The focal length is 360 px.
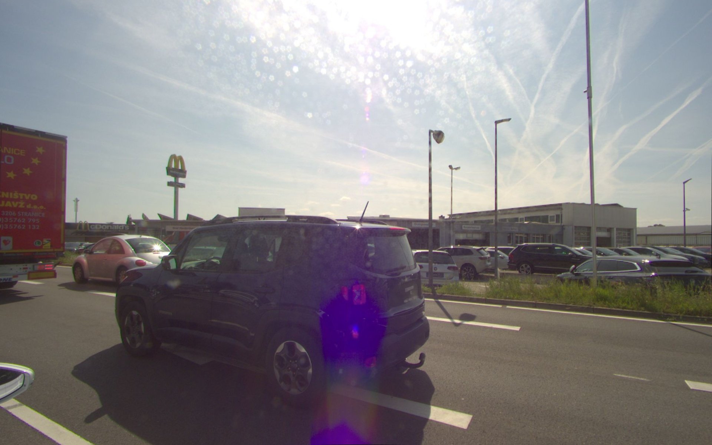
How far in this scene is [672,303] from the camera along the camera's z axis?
6832 mm

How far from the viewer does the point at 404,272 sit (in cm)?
348

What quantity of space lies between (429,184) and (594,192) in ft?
12.5

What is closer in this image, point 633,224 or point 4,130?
point 4,130

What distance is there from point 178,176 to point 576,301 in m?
55.8

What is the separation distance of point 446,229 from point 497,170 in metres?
20.7

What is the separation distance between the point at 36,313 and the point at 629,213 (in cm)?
6405

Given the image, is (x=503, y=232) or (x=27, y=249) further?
(x=503, y=232)

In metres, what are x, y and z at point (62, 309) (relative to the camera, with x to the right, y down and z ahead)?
(-5.85, 1.52, 7.24)

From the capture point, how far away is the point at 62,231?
31.4 ft

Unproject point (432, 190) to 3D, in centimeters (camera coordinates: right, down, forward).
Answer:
(197, -96, 946)

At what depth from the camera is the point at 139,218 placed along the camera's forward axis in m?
35.8

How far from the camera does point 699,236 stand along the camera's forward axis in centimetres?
6001

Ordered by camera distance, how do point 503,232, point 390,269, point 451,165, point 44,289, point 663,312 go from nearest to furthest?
point 390,269, point 663,312, point 44,289, point 451,165, point 503,232

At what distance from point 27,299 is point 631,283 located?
1334 centimetres

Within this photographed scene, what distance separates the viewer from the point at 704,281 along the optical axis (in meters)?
8.09

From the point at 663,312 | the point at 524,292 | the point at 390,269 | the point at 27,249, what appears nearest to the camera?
the point at 390,269

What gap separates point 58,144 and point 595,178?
526 inches

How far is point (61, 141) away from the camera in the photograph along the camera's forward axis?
31.0 feet

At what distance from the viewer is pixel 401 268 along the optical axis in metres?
3.43

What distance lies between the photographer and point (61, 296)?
8799mm

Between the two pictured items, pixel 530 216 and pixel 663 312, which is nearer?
pixel 663 312

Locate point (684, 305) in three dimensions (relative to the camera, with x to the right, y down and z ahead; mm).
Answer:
(5925, 1327, 6578)
